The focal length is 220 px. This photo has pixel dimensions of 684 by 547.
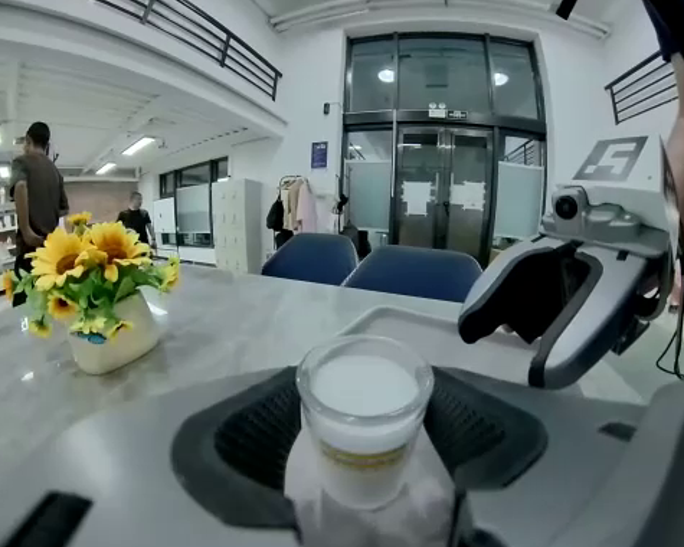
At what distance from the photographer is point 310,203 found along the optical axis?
3373mm

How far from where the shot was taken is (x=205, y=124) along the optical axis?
118.31 inches

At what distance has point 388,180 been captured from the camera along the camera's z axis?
343.6cm

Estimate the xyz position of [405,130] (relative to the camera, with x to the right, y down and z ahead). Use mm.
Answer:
(1025, -2407, 3123)

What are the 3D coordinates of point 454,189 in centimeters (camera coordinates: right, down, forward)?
(182.7, -138.7, 313.6)

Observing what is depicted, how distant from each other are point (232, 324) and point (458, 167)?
3.85m

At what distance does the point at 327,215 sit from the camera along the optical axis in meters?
3.46

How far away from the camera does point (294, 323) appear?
0.34 metres

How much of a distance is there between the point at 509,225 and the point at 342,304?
3.87 meters

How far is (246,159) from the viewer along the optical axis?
3.88m

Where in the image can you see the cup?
[363,412]

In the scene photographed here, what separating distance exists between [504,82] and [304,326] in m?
4.86

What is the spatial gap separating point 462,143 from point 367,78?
2121mm

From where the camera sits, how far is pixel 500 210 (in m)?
2.97

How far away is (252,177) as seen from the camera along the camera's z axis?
392.7 centimetres

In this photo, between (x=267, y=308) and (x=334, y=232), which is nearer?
(x=267, y=308)

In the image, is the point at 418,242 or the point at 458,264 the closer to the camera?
the point at 458,264
